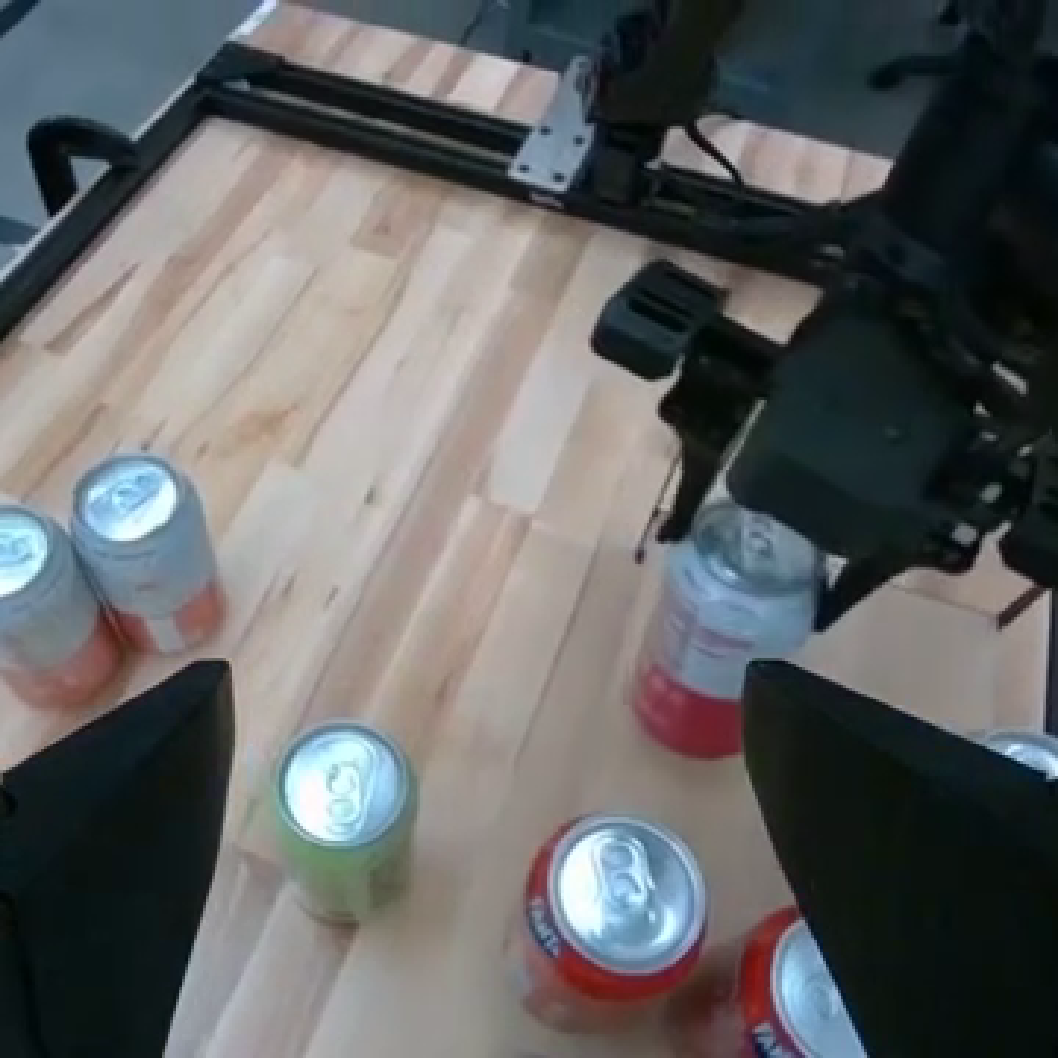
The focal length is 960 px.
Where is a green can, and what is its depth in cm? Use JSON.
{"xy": [345, 774], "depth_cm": 39.2}
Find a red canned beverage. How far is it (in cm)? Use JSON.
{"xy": [736, 612], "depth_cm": 37.2}
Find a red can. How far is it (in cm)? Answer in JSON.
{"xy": [762, 1003], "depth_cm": 32.3}
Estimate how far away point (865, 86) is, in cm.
226.7
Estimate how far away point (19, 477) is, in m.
0.620
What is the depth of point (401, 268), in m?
0.755
